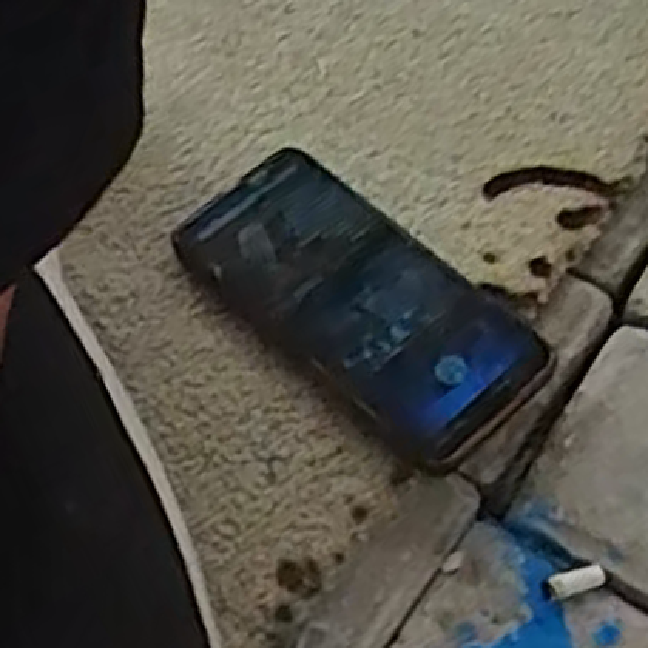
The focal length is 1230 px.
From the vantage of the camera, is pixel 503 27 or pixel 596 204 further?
pixel 503 27

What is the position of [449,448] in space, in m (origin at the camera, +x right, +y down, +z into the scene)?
(0.048, 0.048, 0.470)

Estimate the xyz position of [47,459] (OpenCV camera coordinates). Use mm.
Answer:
(-79, 39, 354)

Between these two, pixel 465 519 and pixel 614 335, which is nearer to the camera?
pixel 465 519

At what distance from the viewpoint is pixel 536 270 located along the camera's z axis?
53.1 cm

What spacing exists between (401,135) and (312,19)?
3.46 inches

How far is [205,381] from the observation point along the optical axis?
502 millimetres

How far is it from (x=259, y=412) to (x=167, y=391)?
0.040 meters

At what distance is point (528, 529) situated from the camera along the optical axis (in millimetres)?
479

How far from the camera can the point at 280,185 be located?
54.8cm

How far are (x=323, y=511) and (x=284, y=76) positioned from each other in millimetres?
235

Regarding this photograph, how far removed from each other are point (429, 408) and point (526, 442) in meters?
0.048

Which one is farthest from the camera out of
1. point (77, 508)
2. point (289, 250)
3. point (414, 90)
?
point (414, 90)

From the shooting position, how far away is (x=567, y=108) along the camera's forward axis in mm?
581

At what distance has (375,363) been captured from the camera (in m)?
0.498

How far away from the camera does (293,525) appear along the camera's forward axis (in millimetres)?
467

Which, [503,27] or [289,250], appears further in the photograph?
[503,27]

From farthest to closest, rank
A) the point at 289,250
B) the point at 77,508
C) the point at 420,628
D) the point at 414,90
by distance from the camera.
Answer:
the point at 414,90, the point at 289,250, the point at 420,628, the point at 77,508

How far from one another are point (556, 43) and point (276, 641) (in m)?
0.331

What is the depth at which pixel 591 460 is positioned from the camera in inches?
18.99

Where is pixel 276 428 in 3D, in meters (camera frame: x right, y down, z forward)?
(-0.019, 0.041, 0.489)

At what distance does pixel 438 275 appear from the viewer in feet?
1.684

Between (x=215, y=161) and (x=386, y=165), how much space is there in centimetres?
7.9
